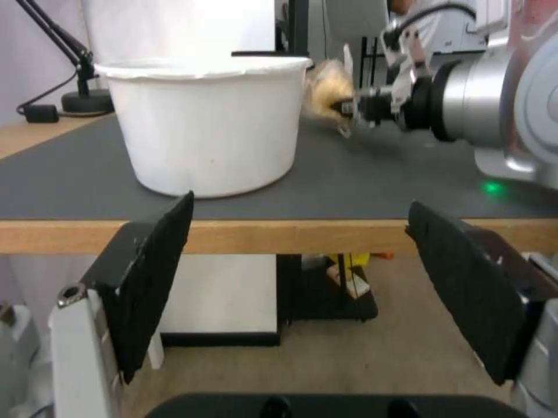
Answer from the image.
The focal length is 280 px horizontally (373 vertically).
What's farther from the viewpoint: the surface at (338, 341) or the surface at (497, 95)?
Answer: surface at (338, 341)
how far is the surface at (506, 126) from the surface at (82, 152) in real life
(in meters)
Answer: 0.523
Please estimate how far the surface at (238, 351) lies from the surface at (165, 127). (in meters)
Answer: 1.058
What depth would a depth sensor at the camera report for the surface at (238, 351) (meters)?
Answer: 1.186
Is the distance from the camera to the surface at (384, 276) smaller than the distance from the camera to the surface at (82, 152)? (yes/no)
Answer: no
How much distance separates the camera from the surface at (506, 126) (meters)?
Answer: 0.255
